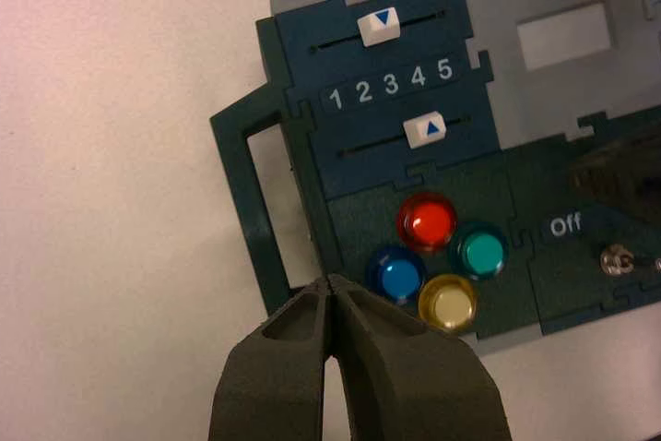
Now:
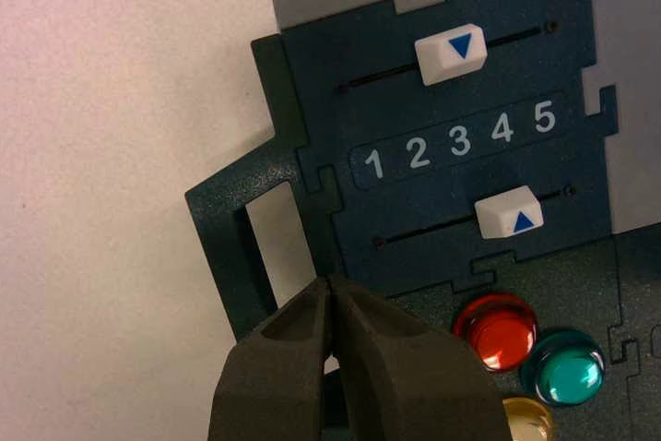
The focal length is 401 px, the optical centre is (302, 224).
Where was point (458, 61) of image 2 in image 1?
[382, 26]
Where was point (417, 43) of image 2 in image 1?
[358, 20]
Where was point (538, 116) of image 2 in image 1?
[441, 68]
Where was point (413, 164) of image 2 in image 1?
[361, 99]
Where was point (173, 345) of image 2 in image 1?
[185, 286]
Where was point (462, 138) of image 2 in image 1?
[392, 82]
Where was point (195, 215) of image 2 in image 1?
[216, 134]
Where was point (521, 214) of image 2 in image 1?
[430, 122]
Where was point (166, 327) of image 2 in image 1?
[180, 269]
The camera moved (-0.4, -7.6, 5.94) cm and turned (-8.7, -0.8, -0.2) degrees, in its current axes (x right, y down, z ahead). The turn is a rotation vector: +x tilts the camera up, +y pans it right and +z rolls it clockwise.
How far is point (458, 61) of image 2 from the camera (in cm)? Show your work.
In image 1: (382, 26)
Lens distortion: small
With the camera's turn undone = (382, 26) rotated by (8.7, 0.8, 0.2) degrees = (397, -57)
Shift in y = -57 - 61 = -118 px
Pixels from centre = -57 - 224 = -281 px
Depth = (focal length * move down - pixels from centre * move ahead) / shift = (401 * (-7.6) - (-281) * 5.94) / (-118) = (-3047.6 - (-1669.14)) / (-118) = -1378.46 / (-118) = 11.7 cm
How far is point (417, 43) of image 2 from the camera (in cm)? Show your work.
In image 1: (358, 20)
Lens distortion: small
With the camera's turn undone = (358, 20) rotated by (8.7, 0.8, 0.2) degrees = (370, -64)
Shift in y = -64 - 43 = -107 px
Pixels from centre = -64 - 224 = -288 px
Depth = (focal length * move down - pixels from centre * move ahead) / shift = (401 * (-7.6) - (-288) * 5.94) / (-107) = (-3047.6 - (-1710.72)) / (-107) = -1336.88 / (-107) = 12.5 cm
